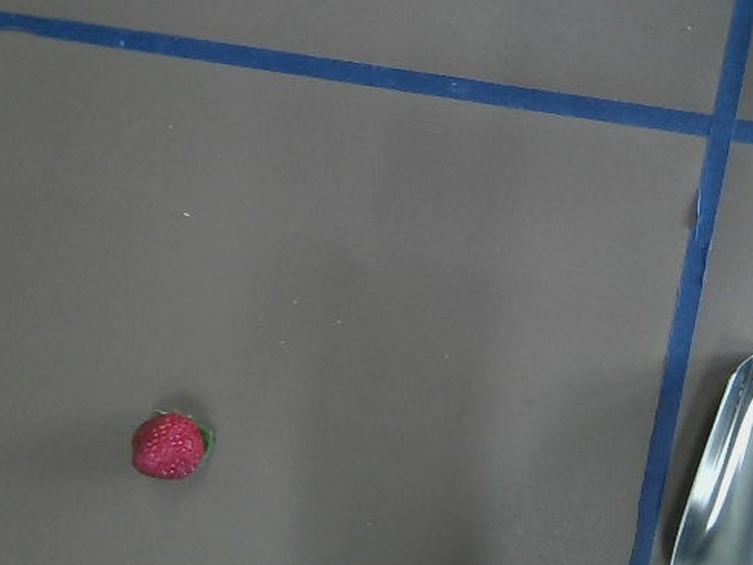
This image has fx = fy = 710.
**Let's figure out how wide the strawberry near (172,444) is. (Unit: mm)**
32

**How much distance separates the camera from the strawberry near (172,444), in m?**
0.318

